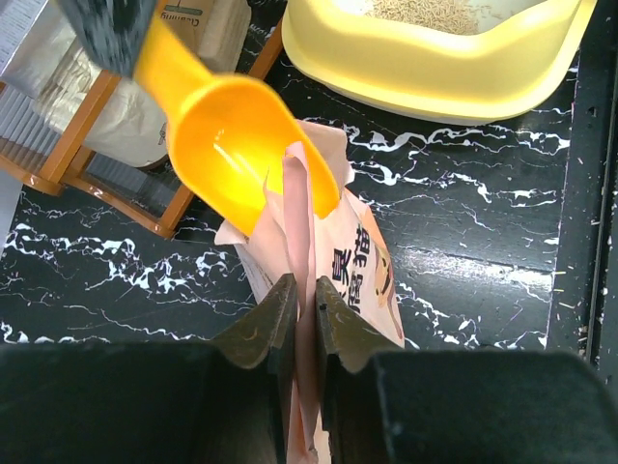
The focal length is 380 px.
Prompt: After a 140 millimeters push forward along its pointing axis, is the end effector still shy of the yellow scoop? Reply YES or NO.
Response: NO.

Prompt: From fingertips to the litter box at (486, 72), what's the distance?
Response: The gap is 259 millimeters.

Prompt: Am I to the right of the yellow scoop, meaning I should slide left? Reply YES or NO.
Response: YES.

